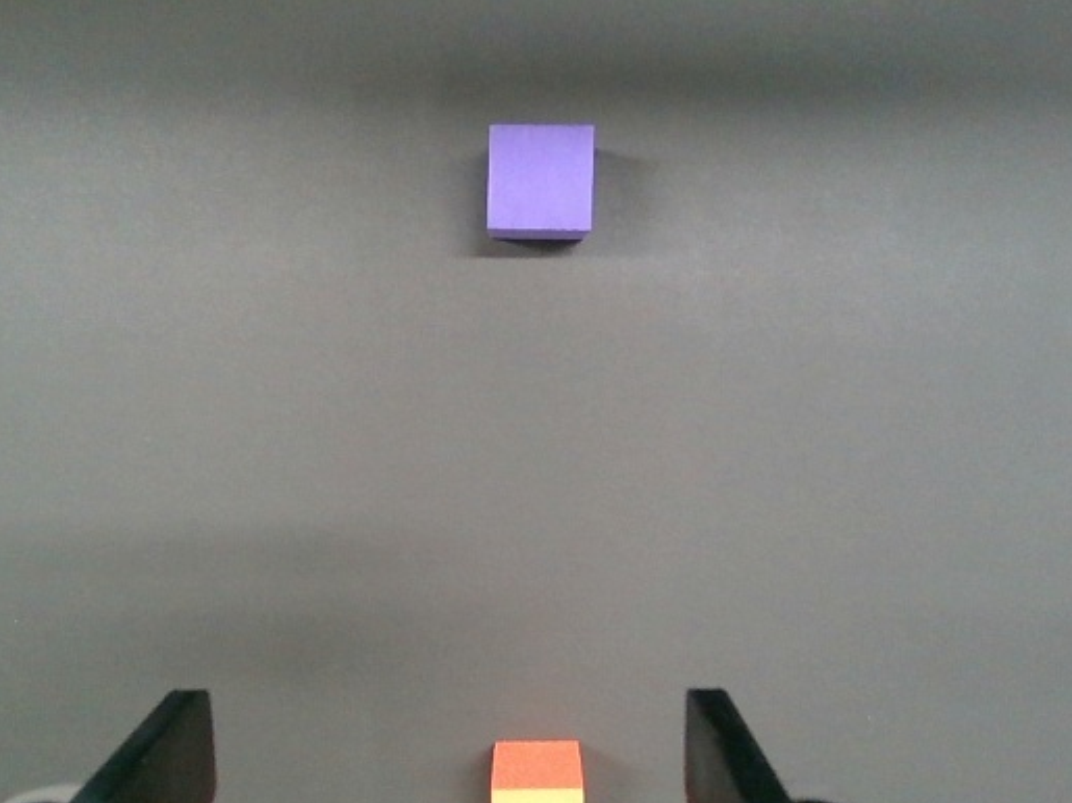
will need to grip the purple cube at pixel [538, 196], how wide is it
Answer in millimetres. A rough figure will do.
60 mm
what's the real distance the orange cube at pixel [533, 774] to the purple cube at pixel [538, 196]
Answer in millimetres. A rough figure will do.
377 mm
